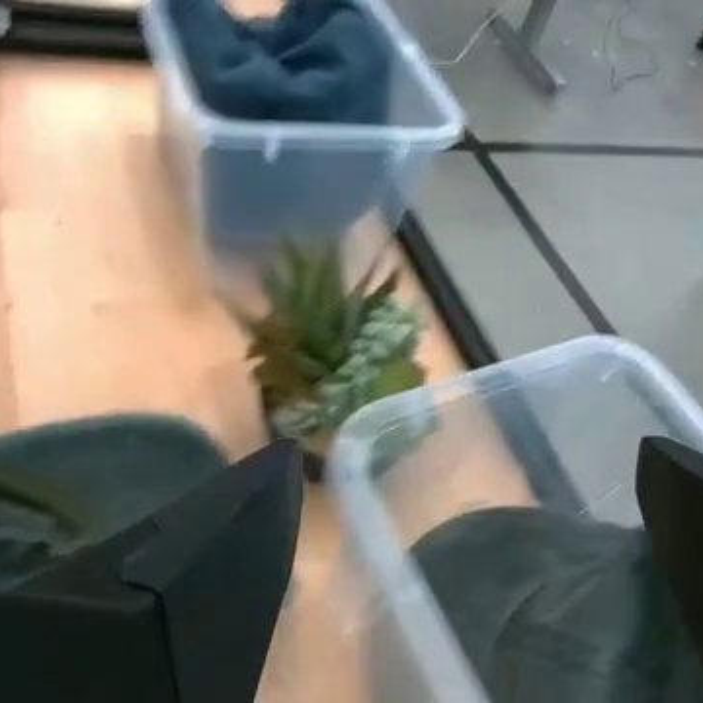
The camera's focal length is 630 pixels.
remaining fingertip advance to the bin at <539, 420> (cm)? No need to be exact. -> about 20 cm
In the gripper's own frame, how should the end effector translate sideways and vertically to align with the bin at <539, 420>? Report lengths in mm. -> right: 60 mm, then down: 92 mm
